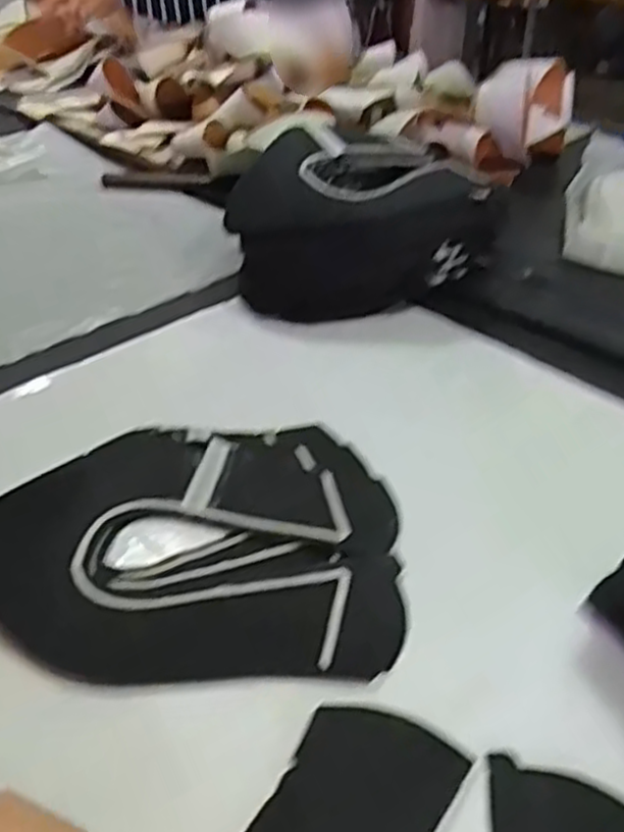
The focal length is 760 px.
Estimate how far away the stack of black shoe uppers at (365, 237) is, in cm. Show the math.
Edges: (223, 223), (502, 223)
Physical size ≈ 25.2 cm
Size in the image = 502 - 223 = 279 px
Distance from the camera = focal length * physical size / size in the image = 760 * 25.2 / 279 = 68.6 cm
